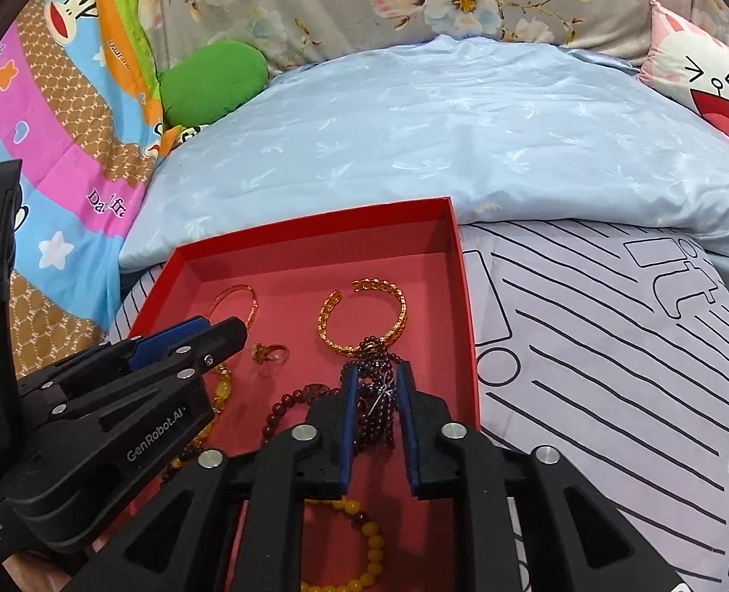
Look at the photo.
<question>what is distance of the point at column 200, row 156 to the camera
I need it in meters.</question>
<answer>0.456 meters</answer>
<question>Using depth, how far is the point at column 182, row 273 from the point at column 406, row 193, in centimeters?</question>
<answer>21.0 centimeters</answer>
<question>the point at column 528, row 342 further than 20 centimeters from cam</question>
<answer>No</answer>
